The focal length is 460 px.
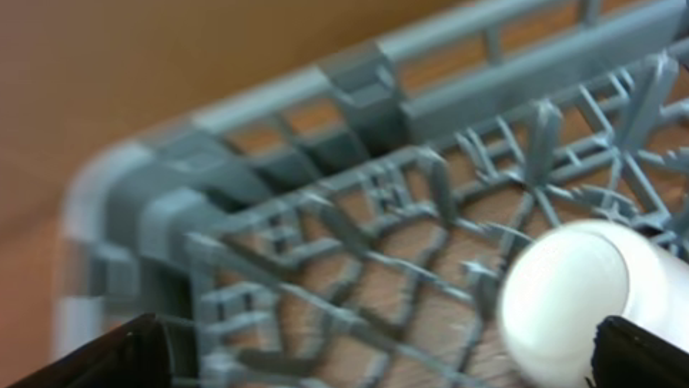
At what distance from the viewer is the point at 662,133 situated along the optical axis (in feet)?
0.799

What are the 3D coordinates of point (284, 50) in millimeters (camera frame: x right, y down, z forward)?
(-39, -94, 304)

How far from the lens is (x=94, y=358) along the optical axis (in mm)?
77

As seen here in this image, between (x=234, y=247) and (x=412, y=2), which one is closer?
(x=234, y=247)

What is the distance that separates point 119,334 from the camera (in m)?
0.086

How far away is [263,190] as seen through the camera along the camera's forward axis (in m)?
0.282

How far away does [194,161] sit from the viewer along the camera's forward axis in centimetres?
24.6

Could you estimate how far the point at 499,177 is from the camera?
259mm

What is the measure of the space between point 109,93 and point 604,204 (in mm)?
298

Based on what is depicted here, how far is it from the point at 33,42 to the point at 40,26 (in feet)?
0.039

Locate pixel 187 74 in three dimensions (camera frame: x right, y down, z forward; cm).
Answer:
(-10.0, -7.7, 30.2)

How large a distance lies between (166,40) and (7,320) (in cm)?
23.2

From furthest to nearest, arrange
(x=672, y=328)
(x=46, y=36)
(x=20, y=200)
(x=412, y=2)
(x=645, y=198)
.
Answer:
(x=20, y=200) → (x=412, y=2) → (x=46, y=36) → (x=645, y=198) → (x=672, y=328)

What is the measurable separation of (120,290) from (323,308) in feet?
0.336

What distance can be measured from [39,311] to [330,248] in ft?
0.723

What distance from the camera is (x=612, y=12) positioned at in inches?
8.85

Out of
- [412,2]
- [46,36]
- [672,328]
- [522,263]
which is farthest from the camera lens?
[412,2]

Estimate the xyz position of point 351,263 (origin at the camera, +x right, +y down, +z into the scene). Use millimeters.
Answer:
(5, 39, 267)

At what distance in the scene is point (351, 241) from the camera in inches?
9.67

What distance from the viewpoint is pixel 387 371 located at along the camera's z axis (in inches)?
9.65

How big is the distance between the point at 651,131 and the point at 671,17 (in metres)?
0.062

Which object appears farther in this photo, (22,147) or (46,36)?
(22,147)

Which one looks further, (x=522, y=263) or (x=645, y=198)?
(x=645, y=198)
